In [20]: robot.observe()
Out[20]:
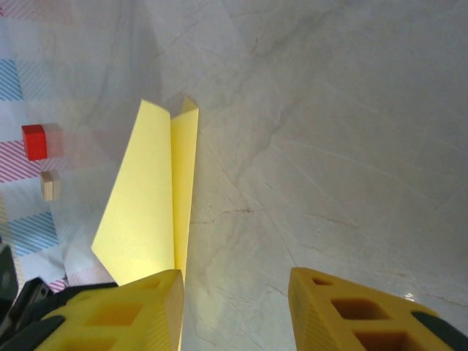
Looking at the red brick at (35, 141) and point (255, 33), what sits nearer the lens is point (255, 33).
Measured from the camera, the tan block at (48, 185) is 550 mm away.
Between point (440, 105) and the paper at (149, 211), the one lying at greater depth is the paper at (149, 211).
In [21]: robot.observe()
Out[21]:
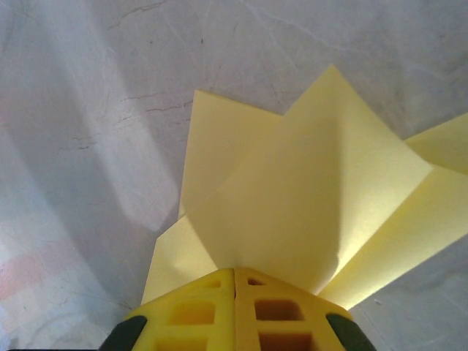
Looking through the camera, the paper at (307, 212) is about 74 mm away.
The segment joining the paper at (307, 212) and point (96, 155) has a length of 96 mm.
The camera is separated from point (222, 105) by 82 mm.
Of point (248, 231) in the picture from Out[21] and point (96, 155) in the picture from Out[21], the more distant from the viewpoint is point (96, 155) in the picture from Out[21].
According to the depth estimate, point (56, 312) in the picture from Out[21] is 202 mm from the camera.
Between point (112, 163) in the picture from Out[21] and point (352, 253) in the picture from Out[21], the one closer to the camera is point (352, 253) in the picture from Out[21].
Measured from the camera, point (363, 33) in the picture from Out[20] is 101 mm away.
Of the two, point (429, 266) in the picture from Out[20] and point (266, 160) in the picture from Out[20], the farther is point (266, 160) in the picture from Out[20].
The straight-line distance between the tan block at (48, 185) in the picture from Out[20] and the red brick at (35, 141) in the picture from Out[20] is 90 mm.
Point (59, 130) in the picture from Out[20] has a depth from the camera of 433 mm.
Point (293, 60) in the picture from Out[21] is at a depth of 68 mm.
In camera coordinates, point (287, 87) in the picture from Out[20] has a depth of 128 mm.
